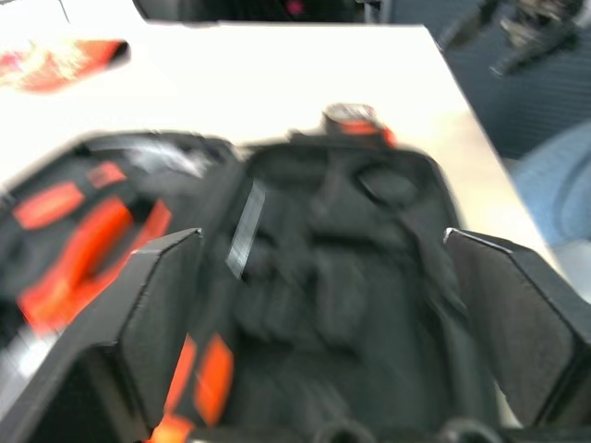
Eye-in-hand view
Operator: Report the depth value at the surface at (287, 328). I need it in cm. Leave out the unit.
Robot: 17.3
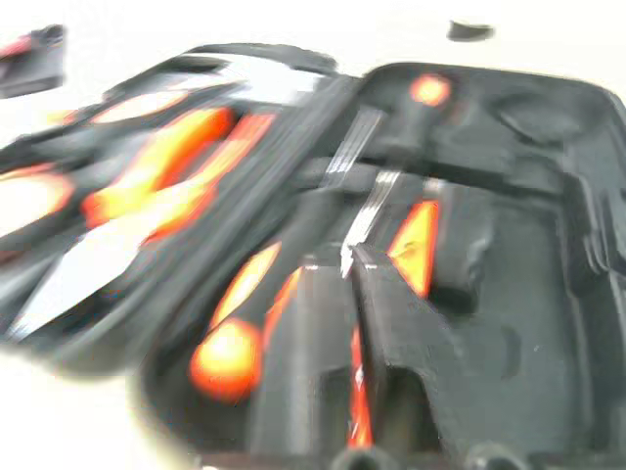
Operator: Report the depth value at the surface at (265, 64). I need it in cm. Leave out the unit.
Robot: 27.4
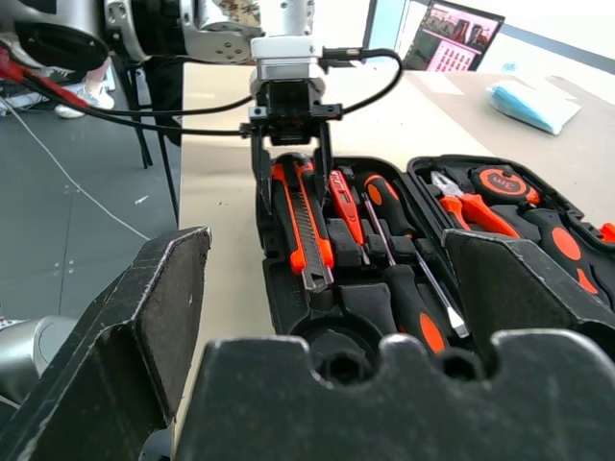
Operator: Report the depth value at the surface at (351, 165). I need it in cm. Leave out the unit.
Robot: 38.7
